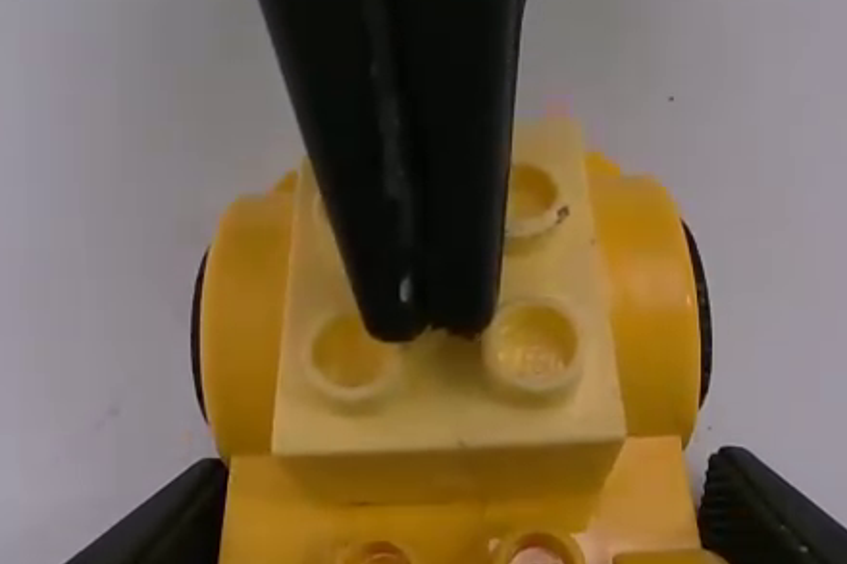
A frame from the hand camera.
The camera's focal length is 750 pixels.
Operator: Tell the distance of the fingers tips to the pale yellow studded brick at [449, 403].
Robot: 0.034 meters from the fingertips.
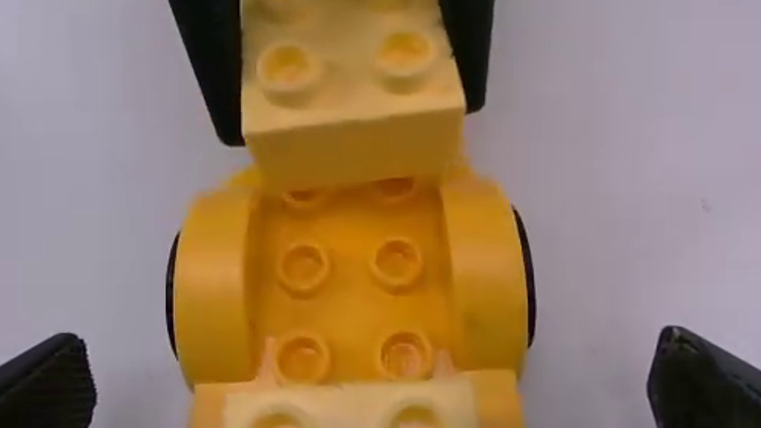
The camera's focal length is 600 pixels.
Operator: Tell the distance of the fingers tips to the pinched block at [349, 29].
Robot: 0.052 meters from the fingertips.
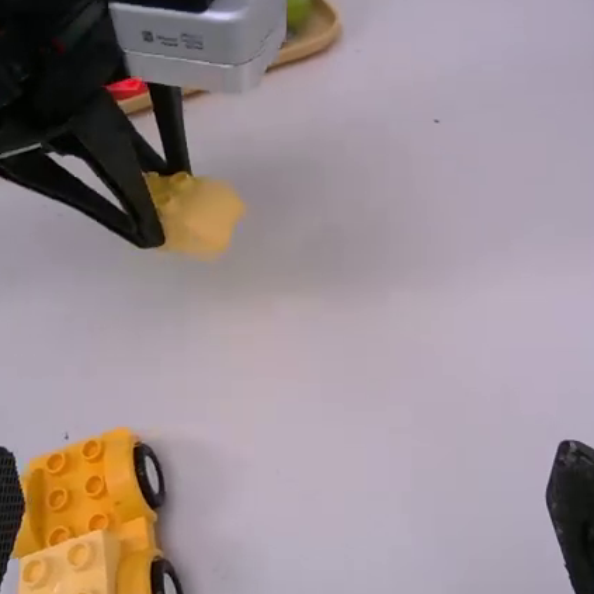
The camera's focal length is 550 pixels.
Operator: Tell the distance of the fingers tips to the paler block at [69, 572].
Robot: 0.135 meters from the fingertips.
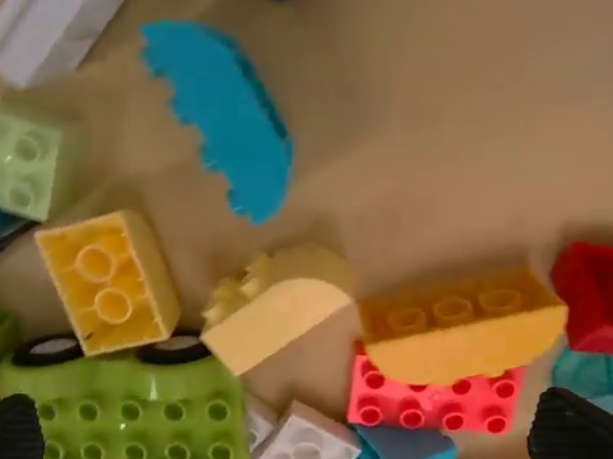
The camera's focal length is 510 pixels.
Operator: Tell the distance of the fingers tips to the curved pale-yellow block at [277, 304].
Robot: 0.070 meters from the fingertips.
